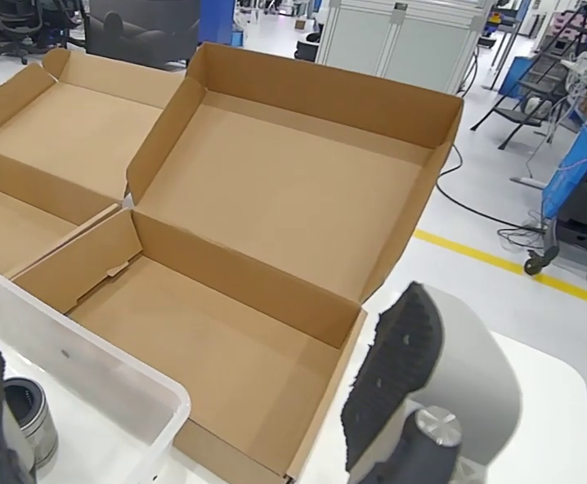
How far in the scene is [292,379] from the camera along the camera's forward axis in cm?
41.0

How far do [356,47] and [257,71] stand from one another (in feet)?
8.621

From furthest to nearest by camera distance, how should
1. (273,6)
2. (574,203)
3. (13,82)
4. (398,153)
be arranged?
(273,6) → (574,203) → (13,82) → (398,153)

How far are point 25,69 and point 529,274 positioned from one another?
2.019m

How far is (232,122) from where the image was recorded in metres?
0.524

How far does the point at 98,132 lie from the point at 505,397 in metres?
0.642

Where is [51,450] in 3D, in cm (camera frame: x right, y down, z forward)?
(-19.8, 17.4, 27.4)

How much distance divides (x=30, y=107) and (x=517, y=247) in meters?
2.146

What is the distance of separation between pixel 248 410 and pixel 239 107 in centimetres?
38.1

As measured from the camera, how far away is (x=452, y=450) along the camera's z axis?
0.078 metres

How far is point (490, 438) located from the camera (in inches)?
3.36

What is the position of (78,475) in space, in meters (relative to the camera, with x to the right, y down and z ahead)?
(-0.176, 0.195, 0.277)

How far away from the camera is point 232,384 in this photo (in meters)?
0.389

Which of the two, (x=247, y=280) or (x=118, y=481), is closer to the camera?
(x=118, y=481)

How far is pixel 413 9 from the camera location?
2665 mm

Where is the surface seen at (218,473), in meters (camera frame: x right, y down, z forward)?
(-0.060, 0.193, 0.305)

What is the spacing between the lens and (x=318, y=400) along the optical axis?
399 mm

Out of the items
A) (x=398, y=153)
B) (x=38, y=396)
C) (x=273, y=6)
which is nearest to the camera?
(x=38, y=396)

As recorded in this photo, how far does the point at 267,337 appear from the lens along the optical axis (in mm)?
448

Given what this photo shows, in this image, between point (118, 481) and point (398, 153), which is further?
point (398, 153)

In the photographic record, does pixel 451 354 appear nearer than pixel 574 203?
Yes

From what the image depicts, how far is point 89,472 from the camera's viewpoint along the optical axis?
0.928 ft

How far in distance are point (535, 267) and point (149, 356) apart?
1916 millimetres
